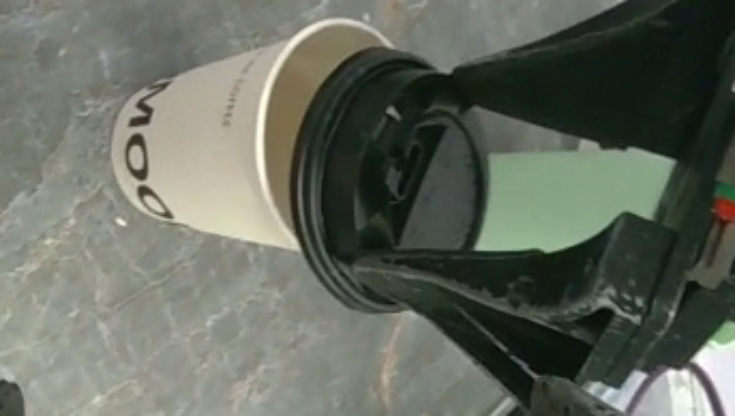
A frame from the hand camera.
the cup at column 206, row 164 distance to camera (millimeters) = 334
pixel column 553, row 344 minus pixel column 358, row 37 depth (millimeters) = -68
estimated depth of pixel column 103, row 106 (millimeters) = 389
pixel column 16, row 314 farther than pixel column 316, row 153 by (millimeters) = 63
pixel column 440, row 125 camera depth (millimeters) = 320
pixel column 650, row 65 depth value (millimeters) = 283
